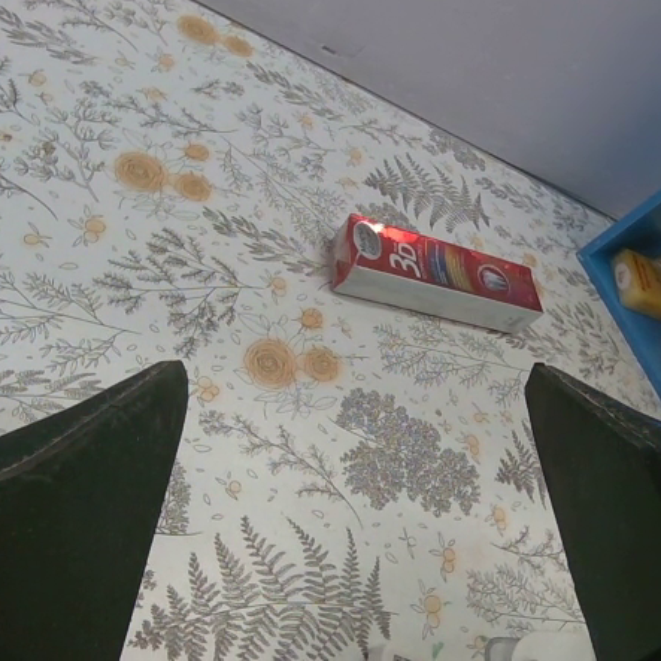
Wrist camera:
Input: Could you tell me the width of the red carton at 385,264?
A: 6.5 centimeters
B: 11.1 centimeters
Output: A
